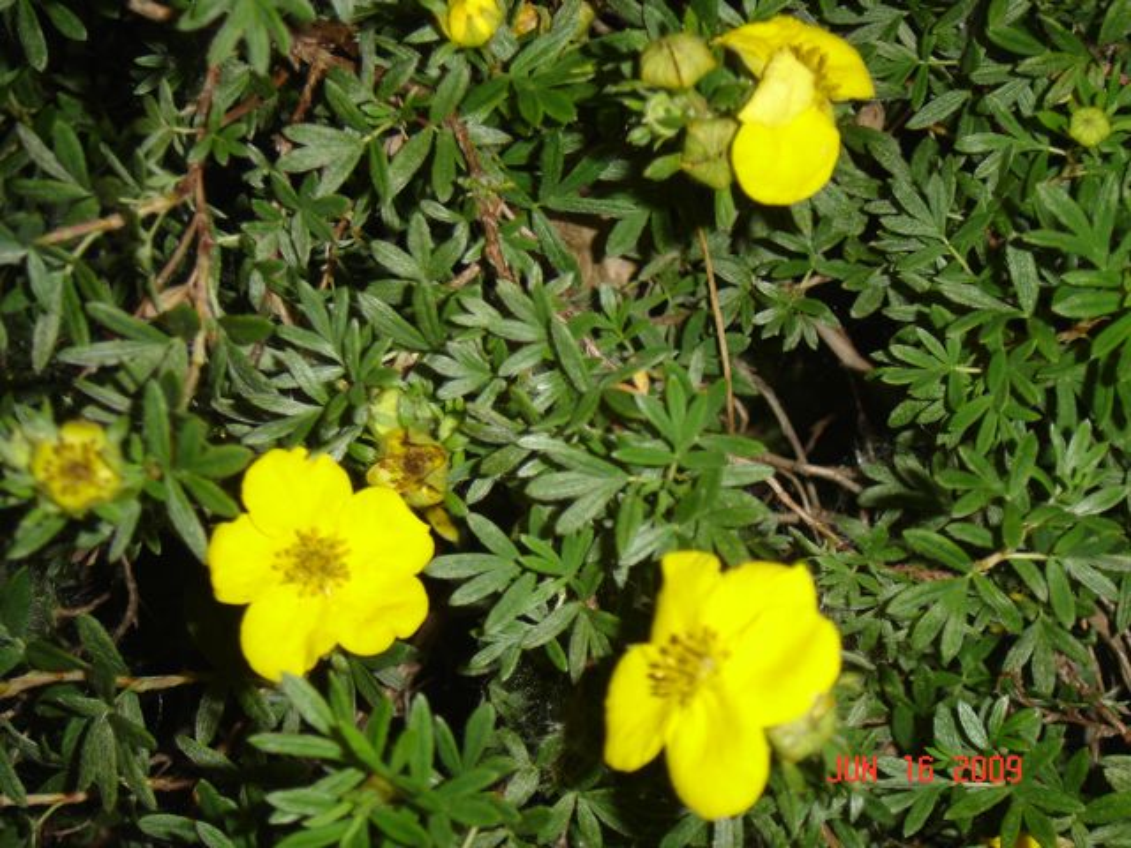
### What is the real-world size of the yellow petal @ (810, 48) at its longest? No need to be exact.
About 2cm, I think.

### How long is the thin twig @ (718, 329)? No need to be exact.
I'd put the thin twig @ (718, 329) at 3cm.

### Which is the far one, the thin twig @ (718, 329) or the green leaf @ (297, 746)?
It would be the thin twig.

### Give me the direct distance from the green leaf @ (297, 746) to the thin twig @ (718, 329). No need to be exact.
roughly 10cm

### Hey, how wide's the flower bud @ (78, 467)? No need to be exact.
About 1cm, judging by the image.

